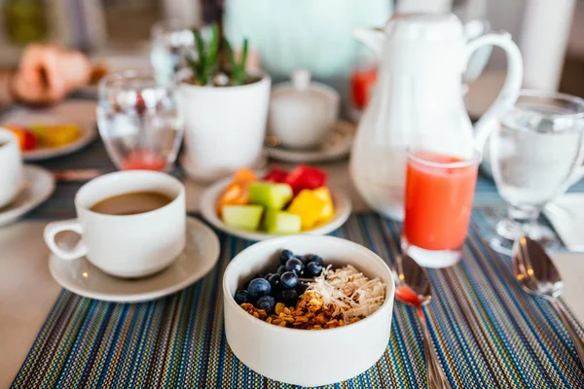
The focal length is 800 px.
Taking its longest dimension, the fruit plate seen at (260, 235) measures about 146 millimeters.
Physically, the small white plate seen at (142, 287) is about 140 millimeters in length.
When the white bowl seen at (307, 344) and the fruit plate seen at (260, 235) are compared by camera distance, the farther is the fruit plate.
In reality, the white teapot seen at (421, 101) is 192 millimeters wide.
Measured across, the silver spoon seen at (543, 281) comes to 33 millimeters.
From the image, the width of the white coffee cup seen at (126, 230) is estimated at 90 millimeters.
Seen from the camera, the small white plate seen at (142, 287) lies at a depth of 689 millimeters.
